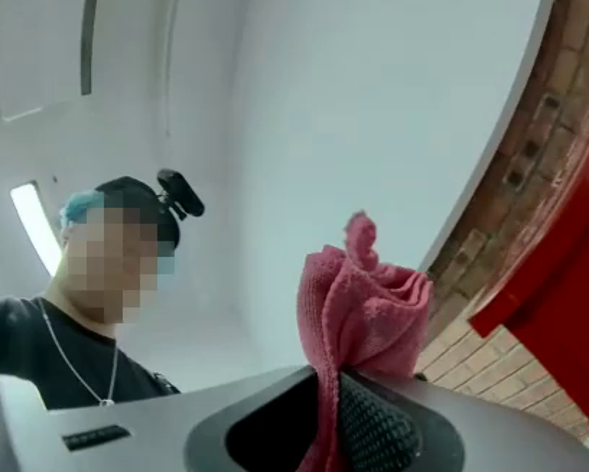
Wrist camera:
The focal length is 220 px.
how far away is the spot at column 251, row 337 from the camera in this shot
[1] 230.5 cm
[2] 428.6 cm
[1]

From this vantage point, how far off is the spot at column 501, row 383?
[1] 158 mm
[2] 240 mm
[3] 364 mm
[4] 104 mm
[3]

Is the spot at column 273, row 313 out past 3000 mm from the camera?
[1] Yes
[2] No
[2]

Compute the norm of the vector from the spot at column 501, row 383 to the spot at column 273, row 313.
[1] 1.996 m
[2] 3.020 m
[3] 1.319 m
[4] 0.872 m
[3]

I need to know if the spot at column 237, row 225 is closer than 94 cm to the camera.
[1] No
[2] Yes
[1]

